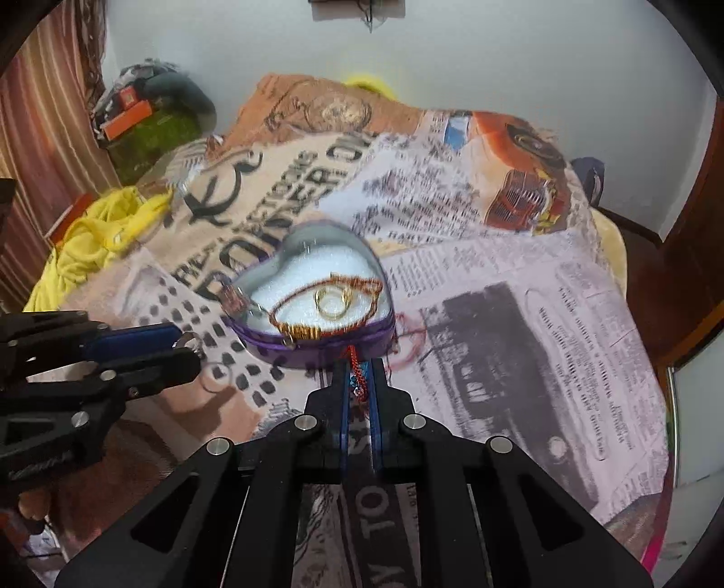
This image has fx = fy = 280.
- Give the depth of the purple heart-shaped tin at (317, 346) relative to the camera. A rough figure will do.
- 136 millimetres.
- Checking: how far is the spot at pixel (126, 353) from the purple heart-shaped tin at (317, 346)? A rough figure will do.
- 104 millimetres.
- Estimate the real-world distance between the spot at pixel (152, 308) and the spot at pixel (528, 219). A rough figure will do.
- 368 millimetres.
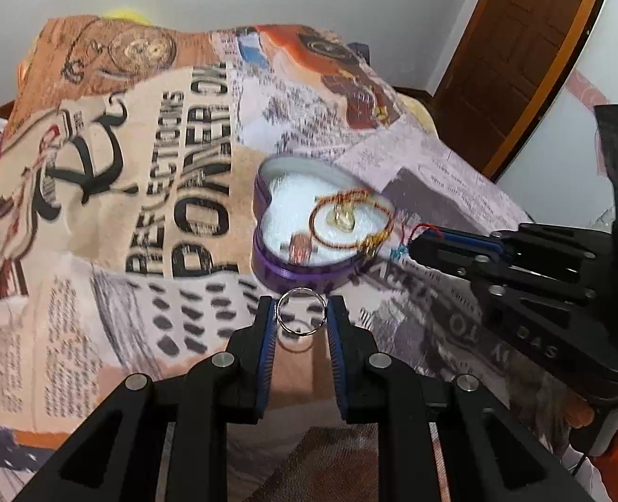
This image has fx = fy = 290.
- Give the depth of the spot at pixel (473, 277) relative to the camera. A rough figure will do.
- 125 millimetres.
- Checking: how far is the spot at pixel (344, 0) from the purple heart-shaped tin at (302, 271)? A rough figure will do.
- 1601 millimetres.
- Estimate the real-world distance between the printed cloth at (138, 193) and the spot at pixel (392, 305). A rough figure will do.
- 192 millimetres.
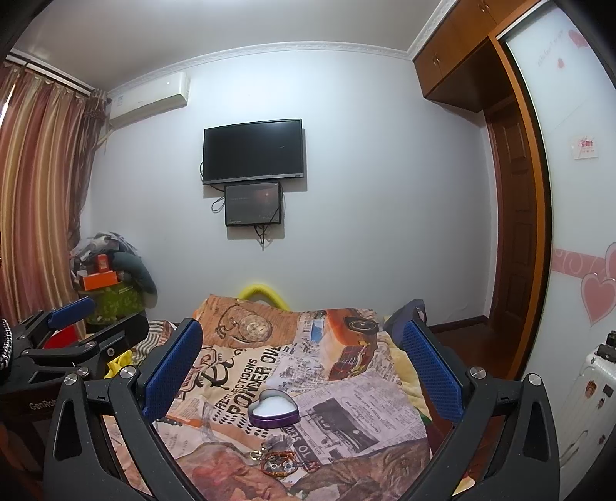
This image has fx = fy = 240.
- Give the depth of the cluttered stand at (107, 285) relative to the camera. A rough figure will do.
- 1253 millimetres.
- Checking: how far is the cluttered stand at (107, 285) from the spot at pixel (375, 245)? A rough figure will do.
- 1965 millimetres.
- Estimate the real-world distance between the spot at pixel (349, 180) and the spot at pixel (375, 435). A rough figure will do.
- 1568 millimetres.
